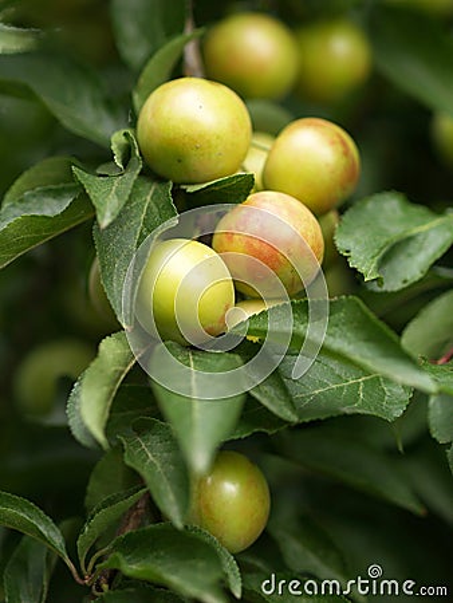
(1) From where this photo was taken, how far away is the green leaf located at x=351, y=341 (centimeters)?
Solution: around 34.3cm
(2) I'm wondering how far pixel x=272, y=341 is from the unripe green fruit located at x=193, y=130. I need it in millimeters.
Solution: around 69mm
